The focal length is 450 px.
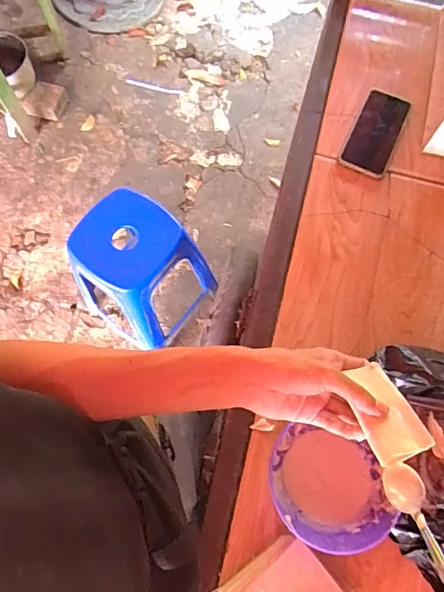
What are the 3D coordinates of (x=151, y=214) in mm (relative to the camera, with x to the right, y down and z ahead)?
(-180, -208, 1144)

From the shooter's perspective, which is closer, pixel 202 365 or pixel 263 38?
pixel 202 365

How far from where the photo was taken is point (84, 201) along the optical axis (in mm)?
1669

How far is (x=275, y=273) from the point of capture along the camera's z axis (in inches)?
26.64

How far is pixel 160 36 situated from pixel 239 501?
2.049 metres

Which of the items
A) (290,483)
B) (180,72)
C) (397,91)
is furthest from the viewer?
(180,72)

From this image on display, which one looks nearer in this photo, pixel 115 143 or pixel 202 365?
pixel 202 365

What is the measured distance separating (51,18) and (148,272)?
53.15 inches

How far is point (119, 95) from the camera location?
183.9cm

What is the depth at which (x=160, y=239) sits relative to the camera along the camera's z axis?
1.134 m

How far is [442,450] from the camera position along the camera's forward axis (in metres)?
0.548

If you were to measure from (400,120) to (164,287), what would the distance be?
0.967 m

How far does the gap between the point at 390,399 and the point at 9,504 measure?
32.1cm

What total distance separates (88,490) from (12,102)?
165.2 cm

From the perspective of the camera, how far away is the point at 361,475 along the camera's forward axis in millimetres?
551

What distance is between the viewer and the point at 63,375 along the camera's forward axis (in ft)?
1.257

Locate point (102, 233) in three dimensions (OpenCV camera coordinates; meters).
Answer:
(-0.301, -0.158, 1.139)

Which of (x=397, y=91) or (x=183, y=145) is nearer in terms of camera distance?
(x=397, y=91)

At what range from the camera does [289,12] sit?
6.767 ft

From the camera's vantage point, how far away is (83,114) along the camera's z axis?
5.913 ft

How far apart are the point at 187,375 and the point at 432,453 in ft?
1.133

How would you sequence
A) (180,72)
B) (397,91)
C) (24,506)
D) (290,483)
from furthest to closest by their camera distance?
(180,72) > (397,91) > (290,483) > (24,506)

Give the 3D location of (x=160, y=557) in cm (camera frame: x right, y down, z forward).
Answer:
(-5.5, 23.4, 40.2)
